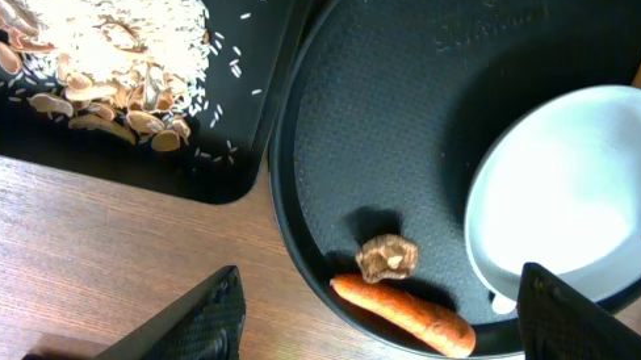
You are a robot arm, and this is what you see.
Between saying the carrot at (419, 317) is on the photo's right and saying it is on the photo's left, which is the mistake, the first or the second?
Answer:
the second
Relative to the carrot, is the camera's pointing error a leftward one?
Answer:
yes
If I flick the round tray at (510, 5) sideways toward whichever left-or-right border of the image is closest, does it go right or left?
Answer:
right
